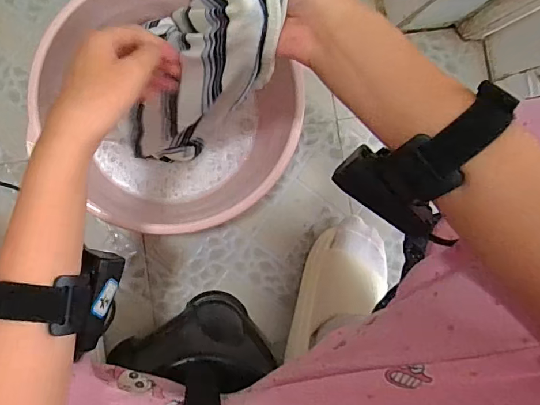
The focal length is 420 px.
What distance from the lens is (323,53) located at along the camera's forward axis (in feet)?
0.917

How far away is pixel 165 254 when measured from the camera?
584mm

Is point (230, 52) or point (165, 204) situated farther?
point (165, 204)

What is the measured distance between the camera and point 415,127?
26.2 centimetres

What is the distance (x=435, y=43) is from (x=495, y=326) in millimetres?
488

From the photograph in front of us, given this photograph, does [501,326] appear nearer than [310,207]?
Yes

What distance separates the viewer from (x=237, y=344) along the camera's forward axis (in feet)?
1.694

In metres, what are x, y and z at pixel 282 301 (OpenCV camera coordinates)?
(0.012, 0.137, 0.612)

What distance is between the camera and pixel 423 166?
25.5 centimetres

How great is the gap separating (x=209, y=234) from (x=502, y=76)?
460 mm

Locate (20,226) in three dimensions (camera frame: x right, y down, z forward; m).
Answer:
(-0.153, 0.015, 0.239)

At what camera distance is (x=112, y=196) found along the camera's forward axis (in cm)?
52.8

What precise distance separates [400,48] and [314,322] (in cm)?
38.1

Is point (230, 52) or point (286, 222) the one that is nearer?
point (230, 52)

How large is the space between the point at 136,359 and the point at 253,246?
8.50 inches

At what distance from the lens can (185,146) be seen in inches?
22.14

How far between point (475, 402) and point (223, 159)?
1.279 feet

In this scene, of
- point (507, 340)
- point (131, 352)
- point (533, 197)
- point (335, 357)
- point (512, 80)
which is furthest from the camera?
point (512, 80)

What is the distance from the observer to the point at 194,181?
0.577 meters

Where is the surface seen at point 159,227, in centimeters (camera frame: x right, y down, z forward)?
(-12.6, 2.8, 46.5)

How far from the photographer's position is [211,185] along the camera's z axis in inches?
22.94

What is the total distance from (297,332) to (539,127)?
346 millimetres

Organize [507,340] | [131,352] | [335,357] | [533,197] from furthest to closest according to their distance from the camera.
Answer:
[131,352] → [335,357] → [507,340] → [533,197]
